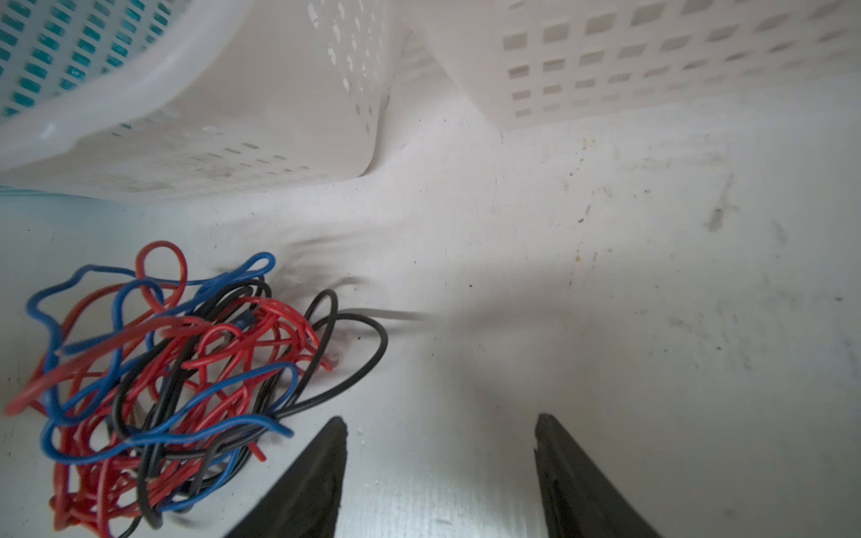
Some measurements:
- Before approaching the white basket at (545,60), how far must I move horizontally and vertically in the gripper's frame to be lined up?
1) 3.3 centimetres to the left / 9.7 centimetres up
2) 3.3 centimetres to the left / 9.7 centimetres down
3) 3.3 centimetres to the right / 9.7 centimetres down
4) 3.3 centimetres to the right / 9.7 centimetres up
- 4
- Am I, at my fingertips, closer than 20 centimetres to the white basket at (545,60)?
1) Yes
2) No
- 1
